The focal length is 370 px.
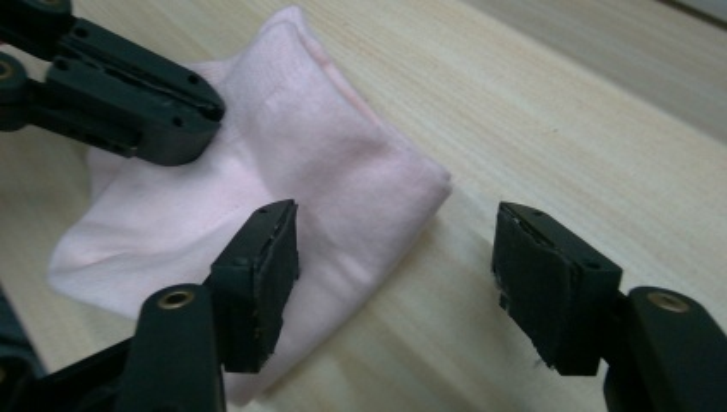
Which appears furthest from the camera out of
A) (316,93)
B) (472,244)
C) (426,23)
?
(426,23)

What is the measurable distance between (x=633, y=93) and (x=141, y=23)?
200mm

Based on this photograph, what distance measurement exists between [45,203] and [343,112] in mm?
122

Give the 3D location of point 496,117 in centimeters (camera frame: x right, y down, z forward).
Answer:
(4.6, -3.0, 12.7)

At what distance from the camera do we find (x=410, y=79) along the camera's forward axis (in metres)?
0.137

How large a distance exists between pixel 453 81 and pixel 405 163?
66 millimetres

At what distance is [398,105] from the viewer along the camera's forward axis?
13.3 cm

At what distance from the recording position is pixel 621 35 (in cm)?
13.5

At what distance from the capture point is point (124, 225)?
98mm

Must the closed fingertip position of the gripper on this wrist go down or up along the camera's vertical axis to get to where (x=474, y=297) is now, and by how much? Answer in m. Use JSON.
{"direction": "down", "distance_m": 0.019}

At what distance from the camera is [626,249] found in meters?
0.106

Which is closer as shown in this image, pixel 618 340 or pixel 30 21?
pixel 618 340

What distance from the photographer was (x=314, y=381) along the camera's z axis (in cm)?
10.1

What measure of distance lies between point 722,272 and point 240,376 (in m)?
0.129

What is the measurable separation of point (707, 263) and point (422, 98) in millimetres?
97

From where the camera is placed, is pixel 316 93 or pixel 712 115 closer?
pixel 316 93

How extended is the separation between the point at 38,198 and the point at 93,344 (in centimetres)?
6.2

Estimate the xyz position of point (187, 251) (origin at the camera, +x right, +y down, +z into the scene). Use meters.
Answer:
(-0.045, 0.012, 0.095)

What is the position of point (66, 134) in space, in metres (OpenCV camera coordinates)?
(-0.077, -0.018, 0.096)

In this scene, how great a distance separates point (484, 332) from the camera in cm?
10.1

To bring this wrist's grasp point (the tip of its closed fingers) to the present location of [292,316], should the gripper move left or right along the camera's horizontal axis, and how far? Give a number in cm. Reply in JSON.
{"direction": "left", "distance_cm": 2.6}

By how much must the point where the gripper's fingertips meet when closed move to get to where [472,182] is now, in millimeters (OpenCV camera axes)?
(26, -14, 6)

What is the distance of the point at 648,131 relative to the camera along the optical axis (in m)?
0.120

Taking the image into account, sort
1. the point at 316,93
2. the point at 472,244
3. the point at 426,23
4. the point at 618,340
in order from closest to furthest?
the point at 618,340, the point at 316,93, the point at 472,244, the point at 426,23

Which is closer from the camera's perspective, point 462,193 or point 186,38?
point 462,193

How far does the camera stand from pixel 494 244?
93 millimetres

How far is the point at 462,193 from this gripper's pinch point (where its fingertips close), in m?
0.025
